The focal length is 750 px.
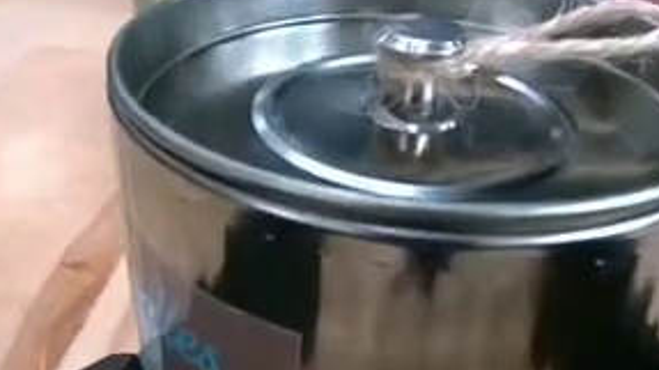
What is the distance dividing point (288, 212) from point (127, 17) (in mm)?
328

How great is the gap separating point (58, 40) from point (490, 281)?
312mm

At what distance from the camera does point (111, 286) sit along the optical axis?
194 mm

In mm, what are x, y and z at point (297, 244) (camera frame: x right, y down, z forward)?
(-3, 6, 69)

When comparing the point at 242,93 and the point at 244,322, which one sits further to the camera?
the point at 242,93

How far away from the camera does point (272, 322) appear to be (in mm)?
74

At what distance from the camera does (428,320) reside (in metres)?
0.070

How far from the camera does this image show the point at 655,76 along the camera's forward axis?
3.88 inches

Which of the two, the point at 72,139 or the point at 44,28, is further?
the point at 44,28

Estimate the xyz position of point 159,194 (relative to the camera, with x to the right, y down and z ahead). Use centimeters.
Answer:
(-1.7, 0.1, 7.7)

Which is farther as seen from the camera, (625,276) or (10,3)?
(10,3)

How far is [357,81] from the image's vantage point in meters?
0.111

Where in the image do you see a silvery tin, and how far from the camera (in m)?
(425, 302), 0.069 m

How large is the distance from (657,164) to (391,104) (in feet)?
0.108

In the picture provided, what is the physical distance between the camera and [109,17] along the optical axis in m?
0.369

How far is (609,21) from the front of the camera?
10.3 cm

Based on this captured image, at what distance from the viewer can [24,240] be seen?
209 mm

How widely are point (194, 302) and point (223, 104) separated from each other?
0.033 metres
